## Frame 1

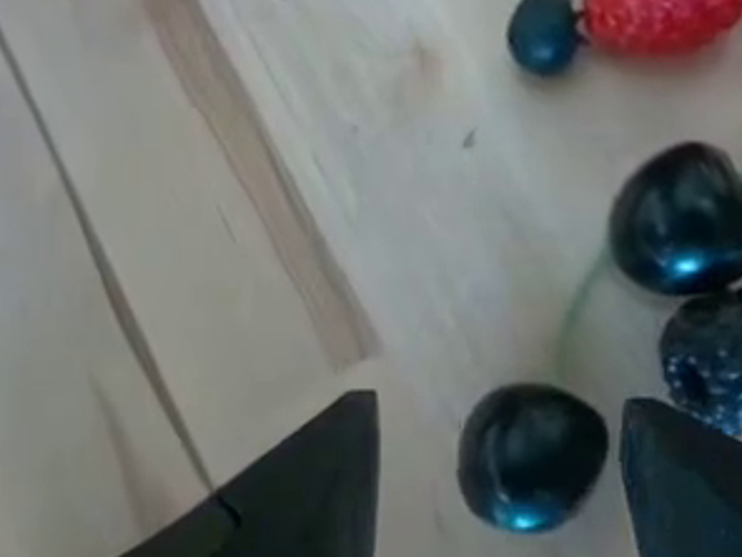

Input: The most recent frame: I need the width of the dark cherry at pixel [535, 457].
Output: roughly 2.2 cm
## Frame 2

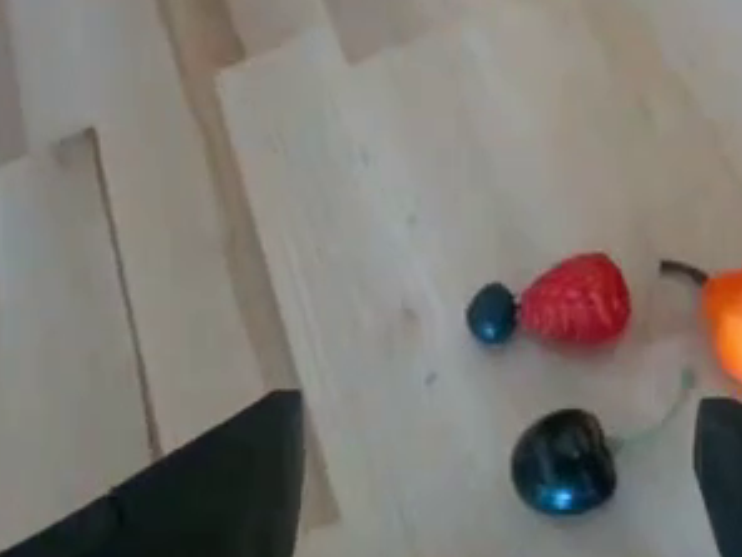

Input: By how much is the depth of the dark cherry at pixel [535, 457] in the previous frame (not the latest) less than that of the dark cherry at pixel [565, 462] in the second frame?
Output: 5.8 cm
